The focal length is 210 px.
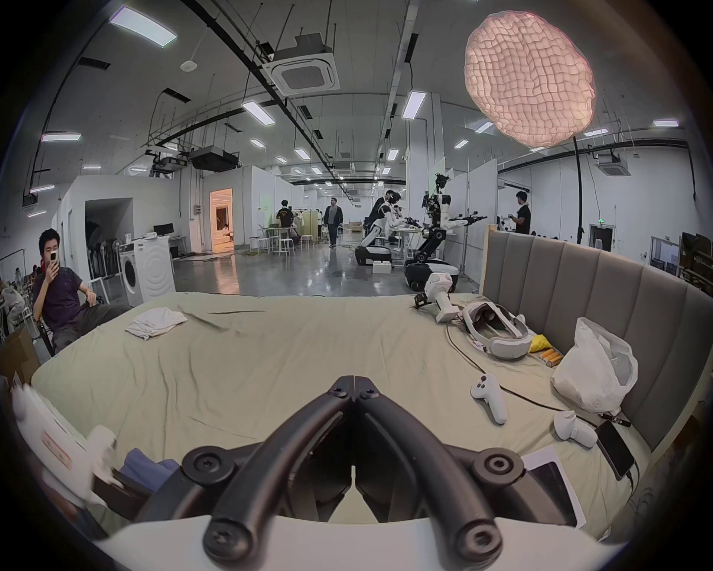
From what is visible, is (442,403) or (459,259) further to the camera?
(459,259)

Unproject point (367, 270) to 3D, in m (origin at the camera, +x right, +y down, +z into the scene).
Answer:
(0.192, -0.262, 3.651)

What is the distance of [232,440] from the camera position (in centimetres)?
26.8

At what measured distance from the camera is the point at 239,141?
5.29 m

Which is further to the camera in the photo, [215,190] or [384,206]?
[215,190]

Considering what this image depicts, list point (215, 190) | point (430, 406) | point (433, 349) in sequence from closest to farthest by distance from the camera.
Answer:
point (430, 406) → point (433, 349) → point (215, 190)

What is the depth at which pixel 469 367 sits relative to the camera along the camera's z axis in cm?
48.7

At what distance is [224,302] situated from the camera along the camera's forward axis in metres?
0.92

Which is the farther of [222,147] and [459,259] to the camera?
[222,147]

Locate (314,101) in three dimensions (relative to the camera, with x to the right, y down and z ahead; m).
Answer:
(-1.242, -5.398, 4.541)

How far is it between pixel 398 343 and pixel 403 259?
11.943ft

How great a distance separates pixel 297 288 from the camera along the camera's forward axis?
2.74m

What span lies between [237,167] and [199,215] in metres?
2.14

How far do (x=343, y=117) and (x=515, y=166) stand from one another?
6299mm

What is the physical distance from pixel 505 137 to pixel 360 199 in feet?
18.64

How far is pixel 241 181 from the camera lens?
5792 mm

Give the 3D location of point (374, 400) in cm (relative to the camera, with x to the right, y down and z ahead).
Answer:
(0.8, 4.8, 8.0)

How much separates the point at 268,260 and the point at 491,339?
187.94 inches

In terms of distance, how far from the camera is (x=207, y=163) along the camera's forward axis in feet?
15.77

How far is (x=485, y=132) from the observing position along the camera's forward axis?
4.95 meters

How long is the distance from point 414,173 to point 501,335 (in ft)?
19.00

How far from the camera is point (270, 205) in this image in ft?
21.98

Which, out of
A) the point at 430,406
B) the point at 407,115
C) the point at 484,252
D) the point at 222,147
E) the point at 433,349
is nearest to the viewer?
the point at 430,406
